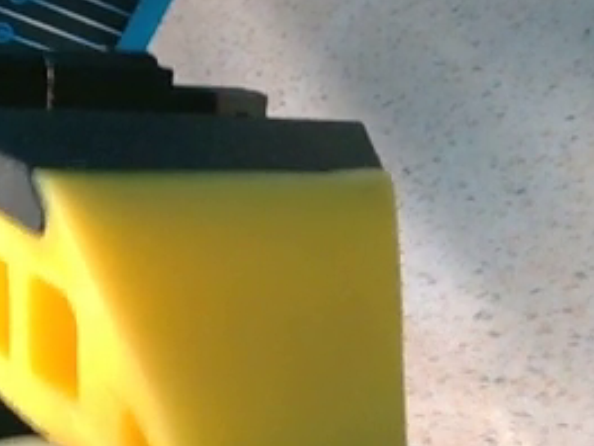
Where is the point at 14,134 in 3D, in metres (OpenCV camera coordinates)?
(-0.028, -0.009, 0.086)

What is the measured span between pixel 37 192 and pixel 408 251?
1.160 feet

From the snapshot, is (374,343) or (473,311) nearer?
(374,343)

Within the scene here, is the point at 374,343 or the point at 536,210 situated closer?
the point at 374,343

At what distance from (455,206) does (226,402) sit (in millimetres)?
344

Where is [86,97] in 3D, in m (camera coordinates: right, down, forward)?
(-0.031, -0.019, 0.129)

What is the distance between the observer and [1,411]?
133mm

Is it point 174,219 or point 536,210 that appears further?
point 536,210

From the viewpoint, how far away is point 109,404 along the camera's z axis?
0.071 metres

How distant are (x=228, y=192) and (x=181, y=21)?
23.93 inches

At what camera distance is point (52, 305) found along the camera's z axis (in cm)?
7.8

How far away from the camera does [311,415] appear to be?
2.76 inches

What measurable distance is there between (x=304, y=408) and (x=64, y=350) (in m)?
0.023

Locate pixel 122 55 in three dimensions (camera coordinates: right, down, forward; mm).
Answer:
(-27, -26, 133)

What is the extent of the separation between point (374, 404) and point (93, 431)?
0.078 ft

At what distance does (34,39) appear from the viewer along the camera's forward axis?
28.88 inches

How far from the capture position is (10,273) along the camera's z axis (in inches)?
3.25

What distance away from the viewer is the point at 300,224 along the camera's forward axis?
0.251ft

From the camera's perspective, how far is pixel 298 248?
0.247 feet

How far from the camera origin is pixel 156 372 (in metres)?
0.068

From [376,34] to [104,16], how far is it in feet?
1.149
